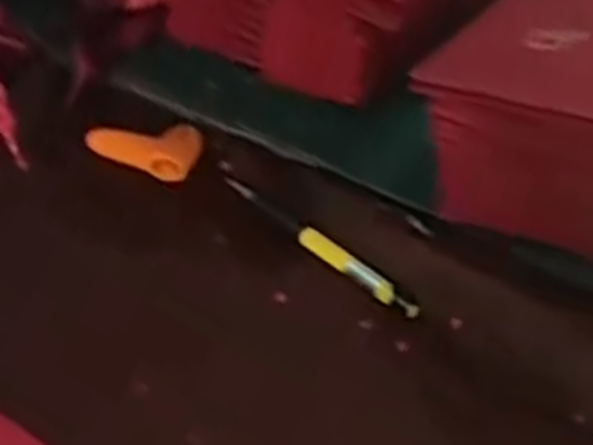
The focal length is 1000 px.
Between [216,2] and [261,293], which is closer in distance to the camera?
[261,293]

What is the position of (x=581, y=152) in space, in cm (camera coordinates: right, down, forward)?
(13.9, -3.4, 49.2)

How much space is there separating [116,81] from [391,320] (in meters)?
0.235

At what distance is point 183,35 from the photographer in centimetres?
64.8

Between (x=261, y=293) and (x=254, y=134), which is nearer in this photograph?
(x=261, y=293)

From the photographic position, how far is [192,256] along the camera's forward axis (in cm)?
52.7

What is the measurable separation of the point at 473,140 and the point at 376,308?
0.101 m

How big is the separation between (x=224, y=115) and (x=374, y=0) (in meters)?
0.118

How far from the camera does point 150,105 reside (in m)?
0.584

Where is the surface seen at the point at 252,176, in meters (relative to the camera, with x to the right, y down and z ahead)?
(-0.025, -0.026, 0.563)

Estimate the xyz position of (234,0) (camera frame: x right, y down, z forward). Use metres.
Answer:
(-0.038, -0.135, 0.608)

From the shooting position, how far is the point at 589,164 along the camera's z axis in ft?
1.617

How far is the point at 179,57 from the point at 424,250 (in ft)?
0.649

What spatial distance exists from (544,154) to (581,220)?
40mm

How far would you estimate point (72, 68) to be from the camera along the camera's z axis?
620 mm

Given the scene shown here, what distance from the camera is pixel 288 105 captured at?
0.604 meters

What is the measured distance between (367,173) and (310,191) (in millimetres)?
42

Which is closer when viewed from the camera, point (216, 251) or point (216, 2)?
point (216, 251)

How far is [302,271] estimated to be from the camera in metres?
0.525

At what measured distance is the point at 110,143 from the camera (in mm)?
560

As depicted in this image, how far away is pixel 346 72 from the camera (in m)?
0.583
